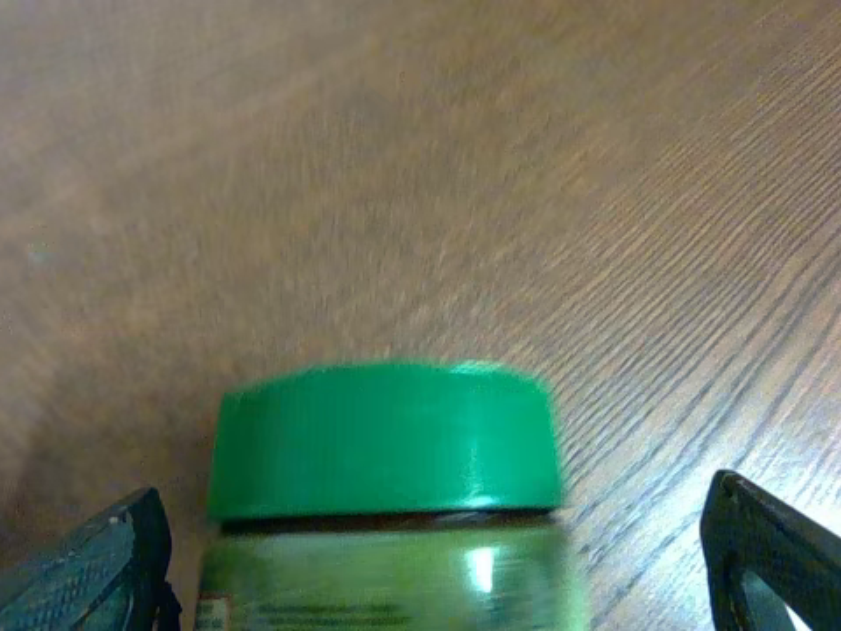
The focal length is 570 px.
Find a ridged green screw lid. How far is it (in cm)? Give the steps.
Pixel: (410, 463)
Edges: (380, 365), (386, 512)
Span in the image = √((386 - 380)² + (512 - 365)²) = 147 px
True span ≈ 2.0 cm
Depth = focal length × true span / span in the image = 570 × 2.0 / 147 = 7.8 cm
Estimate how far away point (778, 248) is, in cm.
20.9
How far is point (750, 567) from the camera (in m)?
0.086
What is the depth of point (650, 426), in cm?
17.1
